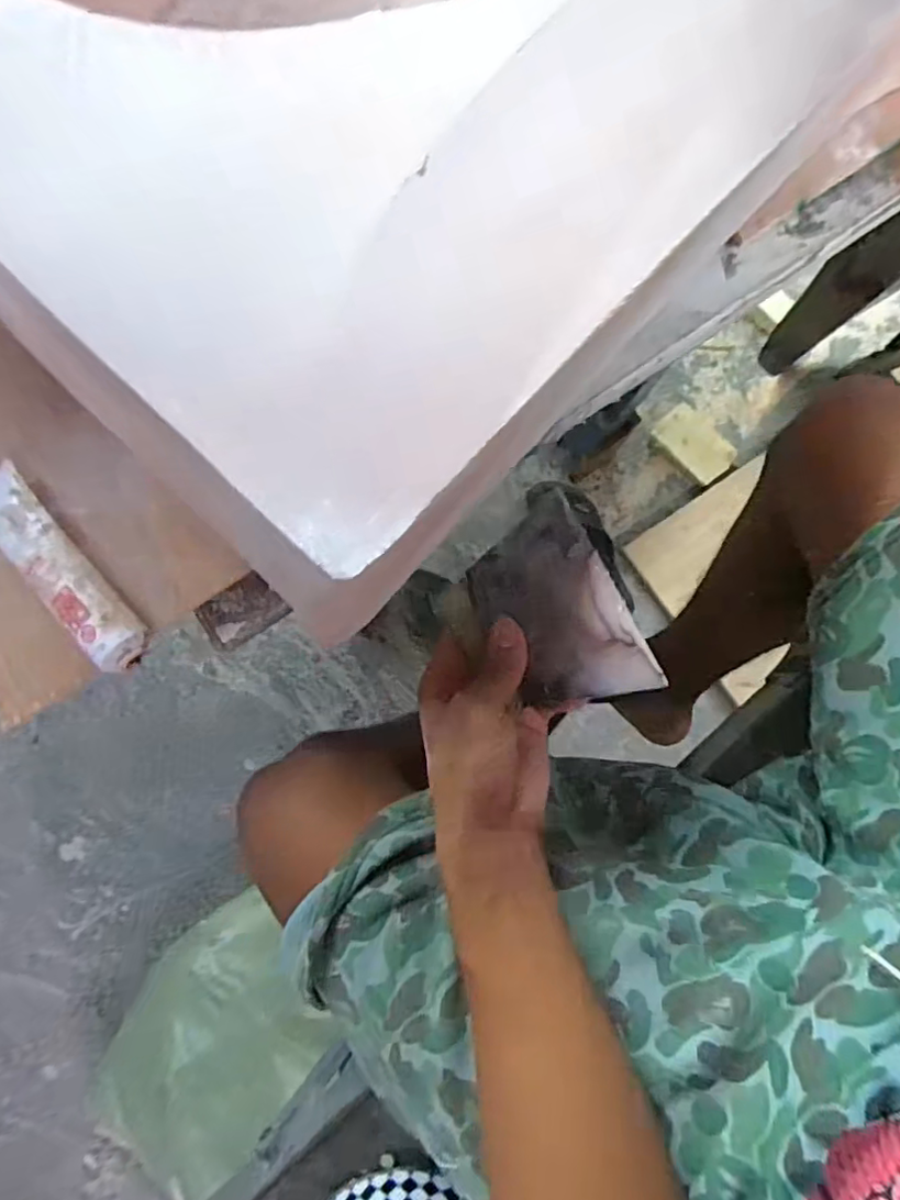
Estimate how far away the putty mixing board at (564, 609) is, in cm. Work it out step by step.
Opposite edges: (531, 489), (616, 700)
Real size ~ 12.7 cm
Apparent size = sqrt((616 - 531)**2 + (700 - 489)**2) = 227 px
Focal length ~ 650 px
Depth = focal length * real size / apparent size = 650 * 12.7 / 227 = 36.4 cm
